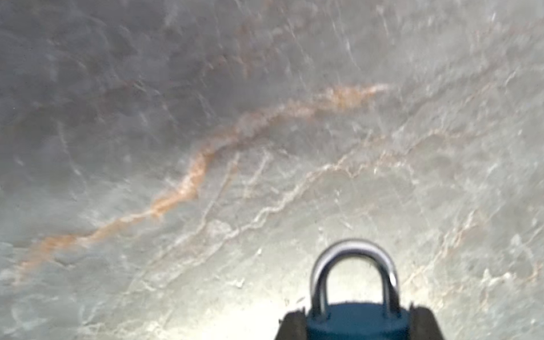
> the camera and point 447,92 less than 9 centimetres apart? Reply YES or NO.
NO
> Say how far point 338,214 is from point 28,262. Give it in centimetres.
around 13.2 centimetres
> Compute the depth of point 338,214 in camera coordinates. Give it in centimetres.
around 19.3 centimetres
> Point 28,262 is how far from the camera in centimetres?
around 18.8 centimetres
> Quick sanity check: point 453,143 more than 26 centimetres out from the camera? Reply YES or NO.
NO
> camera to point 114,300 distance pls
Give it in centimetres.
around 19.3 centimetres
